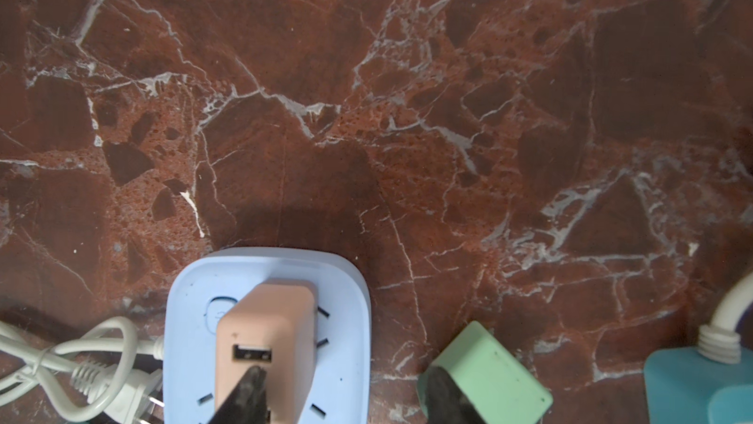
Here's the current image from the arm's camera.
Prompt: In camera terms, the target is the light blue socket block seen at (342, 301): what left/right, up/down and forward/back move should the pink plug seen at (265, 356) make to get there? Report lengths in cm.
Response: 2.4 centimeters right, 0.2 centimeters up, 4.5 centimeters forward.

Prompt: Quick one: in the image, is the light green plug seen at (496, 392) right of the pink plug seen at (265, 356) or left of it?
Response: Right.

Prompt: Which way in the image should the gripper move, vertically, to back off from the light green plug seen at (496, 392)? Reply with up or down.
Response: Up.

